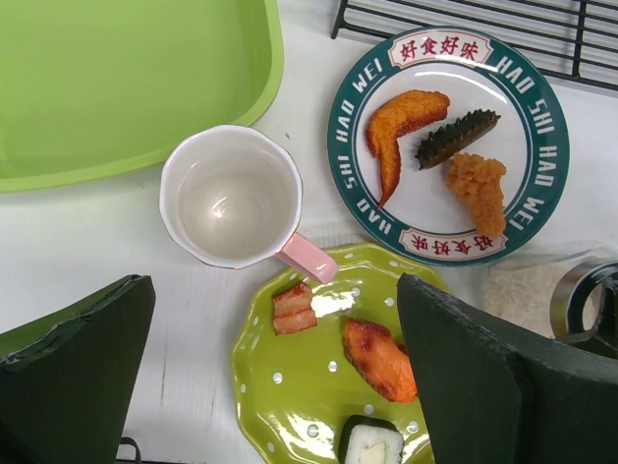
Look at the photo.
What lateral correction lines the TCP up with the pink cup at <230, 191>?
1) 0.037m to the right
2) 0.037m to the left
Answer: 2
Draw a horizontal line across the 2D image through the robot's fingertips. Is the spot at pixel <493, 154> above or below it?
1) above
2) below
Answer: 1
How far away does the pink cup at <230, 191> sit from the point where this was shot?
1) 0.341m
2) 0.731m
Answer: 1
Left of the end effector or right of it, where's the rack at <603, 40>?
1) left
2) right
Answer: 2
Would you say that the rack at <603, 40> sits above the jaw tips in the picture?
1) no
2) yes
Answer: 2
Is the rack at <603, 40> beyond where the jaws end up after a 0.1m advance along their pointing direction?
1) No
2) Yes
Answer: 2
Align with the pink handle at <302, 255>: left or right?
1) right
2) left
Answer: 1
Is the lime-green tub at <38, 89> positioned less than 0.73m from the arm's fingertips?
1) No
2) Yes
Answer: 2
